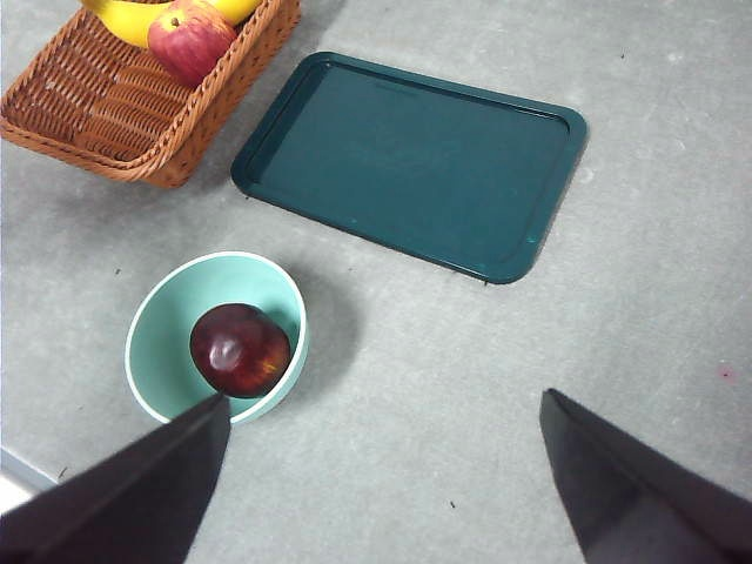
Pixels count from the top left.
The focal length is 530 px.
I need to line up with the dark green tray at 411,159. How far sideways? 0.9 inches right
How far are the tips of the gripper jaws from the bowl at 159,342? 11.2 inches
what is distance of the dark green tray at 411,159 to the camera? 17.3 inches
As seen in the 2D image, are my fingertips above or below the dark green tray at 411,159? below
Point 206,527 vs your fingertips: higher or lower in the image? lower
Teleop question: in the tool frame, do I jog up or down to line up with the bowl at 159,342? down
